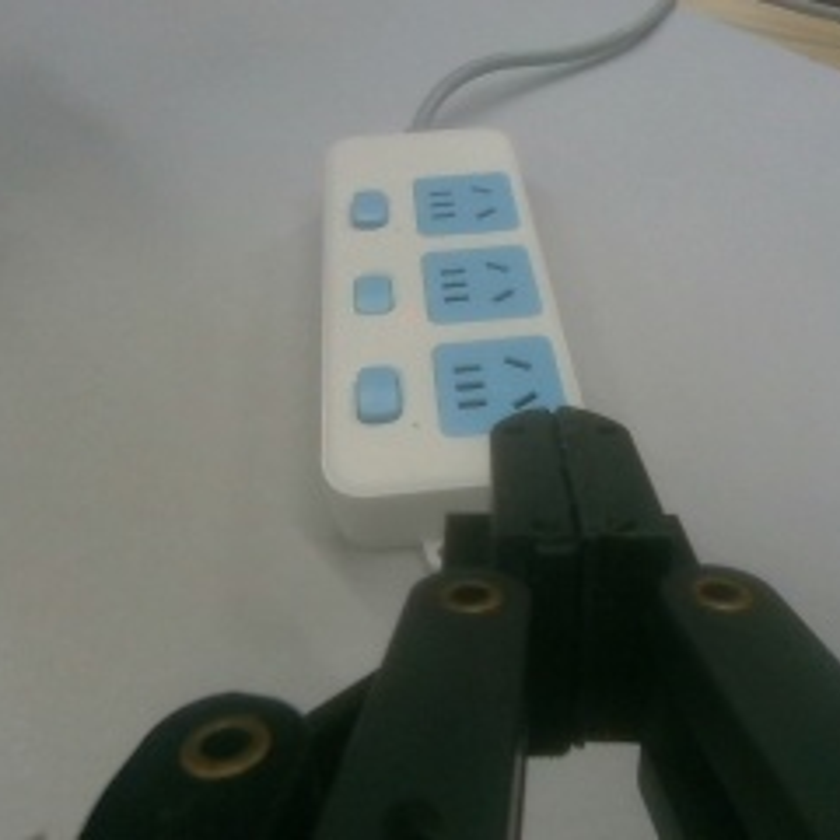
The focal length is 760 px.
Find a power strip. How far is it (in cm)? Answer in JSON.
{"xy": [442, 334], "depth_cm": 22.3}
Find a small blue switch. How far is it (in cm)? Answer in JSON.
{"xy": [379, 393], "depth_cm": 20.6}
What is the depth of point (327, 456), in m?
0.197
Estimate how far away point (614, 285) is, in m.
0.282
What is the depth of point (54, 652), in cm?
19.3
